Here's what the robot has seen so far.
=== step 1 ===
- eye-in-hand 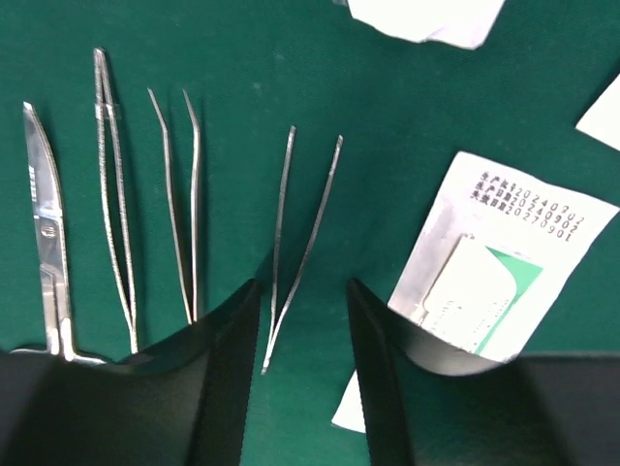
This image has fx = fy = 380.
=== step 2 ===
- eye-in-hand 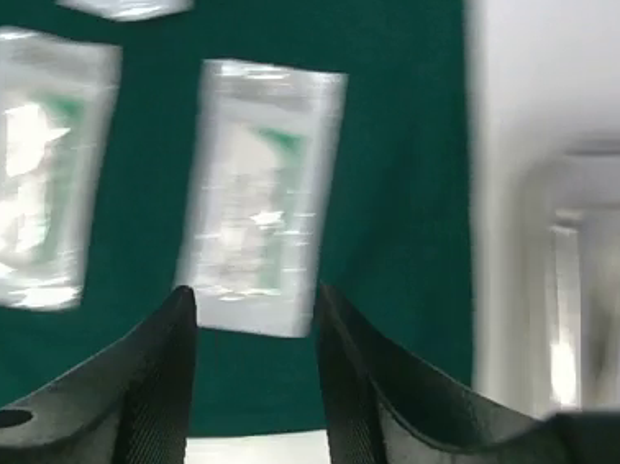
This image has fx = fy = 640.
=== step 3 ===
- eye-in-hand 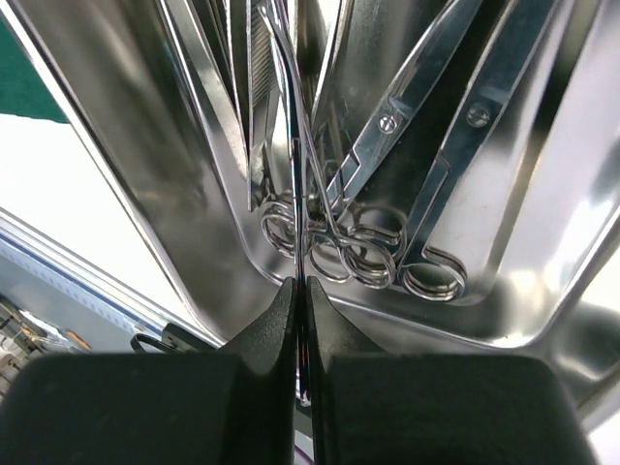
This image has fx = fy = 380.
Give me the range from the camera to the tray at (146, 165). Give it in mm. approx. 136 millimetres
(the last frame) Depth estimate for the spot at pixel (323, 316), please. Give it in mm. approx. 98 millimetres
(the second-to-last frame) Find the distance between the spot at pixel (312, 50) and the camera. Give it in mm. approx. 307 millimetres
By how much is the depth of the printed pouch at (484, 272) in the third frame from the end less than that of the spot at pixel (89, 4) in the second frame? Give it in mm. 152 millimetres
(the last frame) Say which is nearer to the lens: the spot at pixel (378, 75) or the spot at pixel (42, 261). the spot at pixel (378, 75)
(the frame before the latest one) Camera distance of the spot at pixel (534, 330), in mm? approx. 328 millimetres
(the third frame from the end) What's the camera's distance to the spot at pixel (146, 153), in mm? approx. 132 millimetres
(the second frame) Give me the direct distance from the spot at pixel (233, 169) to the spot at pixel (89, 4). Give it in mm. approx. 105 millimetres
